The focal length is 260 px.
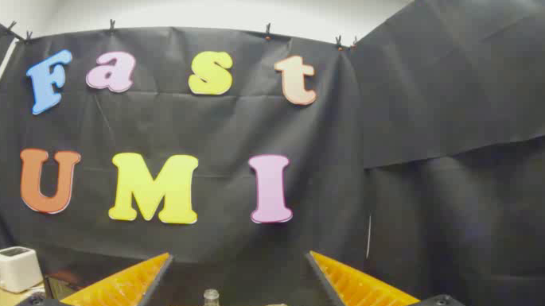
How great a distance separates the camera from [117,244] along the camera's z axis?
30.73 inches

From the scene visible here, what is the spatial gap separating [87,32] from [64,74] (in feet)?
0.90

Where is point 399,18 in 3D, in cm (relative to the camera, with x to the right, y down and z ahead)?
(54.9, -62.4, 82.4)

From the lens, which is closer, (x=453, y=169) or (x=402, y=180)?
(x=453, y=169)

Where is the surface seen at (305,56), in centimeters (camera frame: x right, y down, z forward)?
(17.0, -52.5, 115.6)

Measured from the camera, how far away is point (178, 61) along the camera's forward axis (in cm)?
101.8

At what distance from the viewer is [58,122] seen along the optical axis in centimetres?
76.5

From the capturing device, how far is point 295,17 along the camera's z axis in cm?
131.5

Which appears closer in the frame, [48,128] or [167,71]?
[48,128]

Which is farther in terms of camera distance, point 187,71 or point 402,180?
point 187,71

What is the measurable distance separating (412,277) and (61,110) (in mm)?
1522

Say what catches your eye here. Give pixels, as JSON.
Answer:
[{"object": "white toaster", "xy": [15, 268]}]

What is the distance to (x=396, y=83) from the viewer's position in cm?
87.6

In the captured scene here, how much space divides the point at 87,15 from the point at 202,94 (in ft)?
3.28

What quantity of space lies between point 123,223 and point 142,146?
0.35 metres

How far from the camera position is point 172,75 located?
1000 mm

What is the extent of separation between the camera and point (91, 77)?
33.38 inches

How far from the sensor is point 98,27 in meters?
0.91
